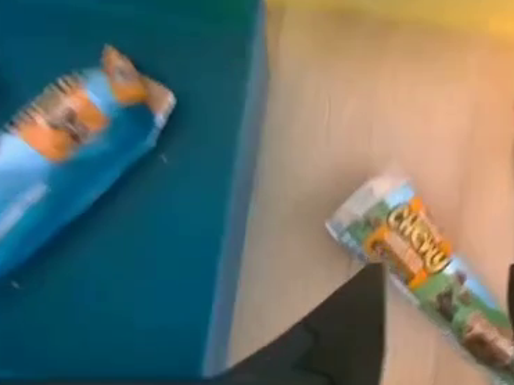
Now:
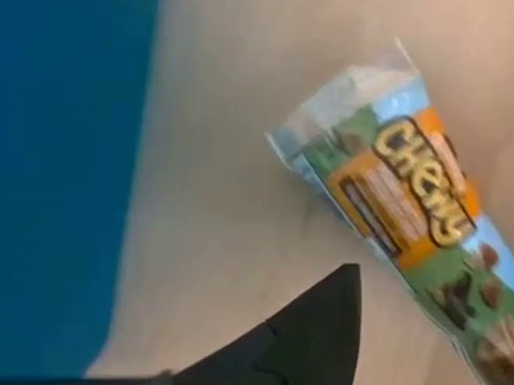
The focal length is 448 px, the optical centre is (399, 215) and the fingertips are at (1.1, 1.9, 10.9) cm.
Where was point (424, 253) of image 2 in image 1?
[422, 279]
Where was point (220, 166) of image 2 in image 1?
[295, 246]
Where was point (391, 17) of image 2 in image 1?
[387, 149]
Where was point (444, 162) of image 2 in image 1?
[427, 225]
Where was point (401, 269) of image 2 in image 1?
[410, 290]
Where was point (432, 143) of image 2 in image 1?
[420, 215]
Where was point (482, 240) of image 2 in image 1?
[455, 267]
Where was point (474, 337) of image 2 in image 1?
[459, 324]
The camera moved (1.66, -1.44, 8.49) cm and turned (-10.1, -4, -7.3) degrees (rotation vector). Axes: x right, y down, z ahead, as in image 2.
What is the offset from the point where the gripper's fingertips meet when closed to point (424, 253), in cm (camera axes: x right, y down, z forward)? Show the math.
Same point in image 1: (422, 279)
Lens distortion: small
Corrected for the turn = (422, 279) rotated by (10.1, 4, 7.3) degrees = (450, 204)
Shift in y = 204 - 253 = -49 px
Pixels from centre = 204 - 215 = -11 px
Depth = (focal length · move down - pixels from centre · move ahead) / shift = (448 · (-1.44) - (-11) · 8.49) / (-49) = (-645.12 - (-93.39)) / (-49) = -551.73 / (-49) = 11.3 cm
Right of the camera = (x - centre x) · depth / focal length = (424 - 399) · 11.3 / 448 = 0.6 cm
Down from the camera = (y - centre y) · depth / focal length = (253 - 215) · 11.3 / 448 = 1.0 cm
From the fingertips = (right, down, depth) - fingertips = (0.6, 1.0, 11.3) - (1.1, 1.9, 10.9) = (-0.5, -0.9, 0.4) cm
Is that point where the fingertips would close? maybe
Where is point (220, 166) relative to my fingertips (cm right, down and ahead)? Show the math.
Same point in image 1: (295, 246)
Lens distortion: small
Corrected for the turn = (295, 246) rotated by (10.1, 4, 7.3) degrees = (329, 156)
Shift in x = 329 - 220 = 109 px
Pixels from centre = 329 - 399 = -70 px
Depth = (focal length · move right - pixels from centre · move ahead) / shift = (448 · 1.66 - (-70) · 8.49) / 109 = (743.68 - (-594.3)) / 109 = 1337.98 / 109 = 12.3 cm
Right of the camera = (x - centre x) · depth / focal length = (220 - 399) · 12.3 / 448 = -4.9 cm
Down from the camera = (y - centre y) · depth / focal length = (166 - 215) · 12.3 / 448 = -1.3 cm
From the fingertips = (right, down, depth) - fingertips = (-4.9, -1.3, 12.3) - (1.1, 1.9, 10.9) = (-6.0, -3.2, 1.4) cm
Is that point where the fingertips would close? no
